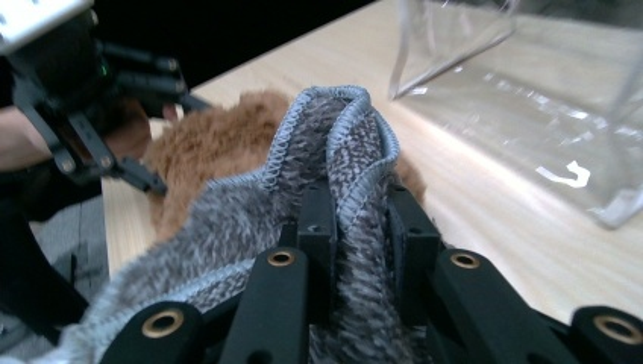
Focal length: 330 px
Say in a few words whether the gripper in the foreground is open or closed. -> Closed on some fabric
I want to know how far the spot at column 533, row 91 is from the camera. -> 33.5 cm
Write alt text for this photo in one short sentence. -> A black robotic gripper holds a fuzzy grey cloth with light blue stitched edges over a wooden table.
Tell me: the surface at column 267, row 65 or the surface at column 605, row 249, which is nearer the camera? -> The surface at column 605, row 249
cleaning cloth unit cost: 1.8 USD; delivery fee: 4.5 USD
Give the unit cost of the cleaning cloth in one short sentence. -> The cleaning cloth has a unit cost of 1.8 USD.
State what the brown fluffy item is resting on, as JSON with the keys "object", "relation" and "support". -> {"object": "brown fluffy item", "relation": "on", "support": "light wooden table"}
